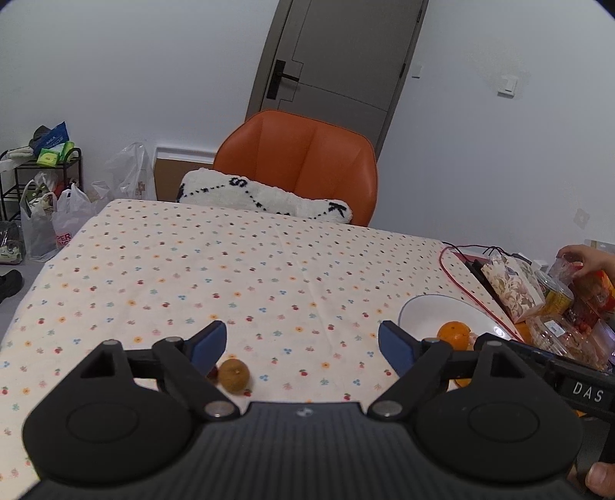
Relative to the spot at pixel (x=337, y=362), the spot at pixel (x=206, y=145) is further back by 123.4 centimetres.
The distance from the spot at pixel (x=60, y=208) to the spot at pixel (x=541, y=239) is 199.1 centimetres.
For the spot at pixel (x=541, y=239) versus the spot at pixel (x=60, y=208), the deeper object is the spot at pixel (x=60, y=208).
